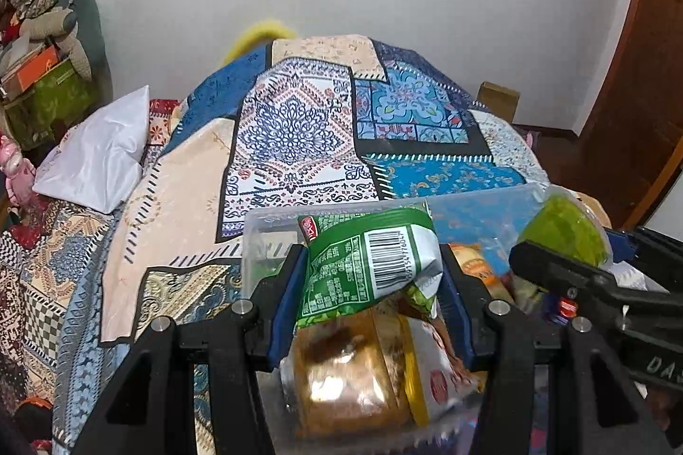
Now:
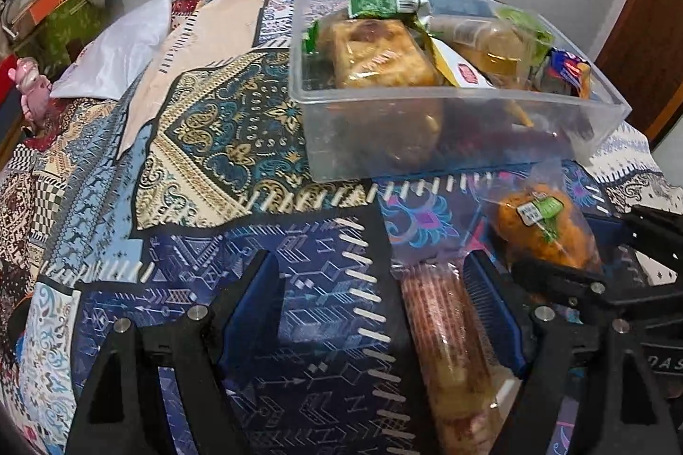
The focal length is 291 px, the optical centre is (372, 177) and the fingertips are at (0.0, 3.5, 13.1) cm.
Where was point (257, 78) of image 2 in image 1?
[222, 308]
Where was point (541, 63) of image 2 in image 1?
[532, 297]
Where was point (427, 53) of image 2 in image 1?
[397, 364]
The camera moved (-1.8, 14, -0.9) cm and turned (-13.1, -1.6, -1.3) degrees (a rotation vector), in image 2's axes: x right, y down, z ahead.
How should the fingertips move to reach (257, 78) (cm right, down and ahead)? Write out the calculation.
In image 1: (222, 308)
Lens distortion: too large to triangulate
Estimated depth ≈ 22.4 cm
Right of the camera ≈ -9.8 cm
Down from the camera ≈ -8.4 cm
Offset = (right, down, depth) − fingertips = (-9.8, -8.4, 22.4) − (0.0, 3.5, 13.1) = (-9.8, -11.9, 9.3) cm
Between the fingers? no
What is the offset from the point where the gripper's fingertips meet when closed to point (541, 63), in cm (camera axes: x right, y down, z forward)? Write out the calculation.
In image 1: (532, 297)
Lens distortion: too large to triangulate
Estimated depth ≈ 18.1 cm
Right of the camera ≈ 12.8 cm
Down from the camera ≈ -8.6 cm
Offset = (right, down, depth) − fingertips = (12.8, -8.6, 18.1) − (0.0, 3.5, 13.1) = (12.8, -12.1, 5.0) cm
Between the fingers? no
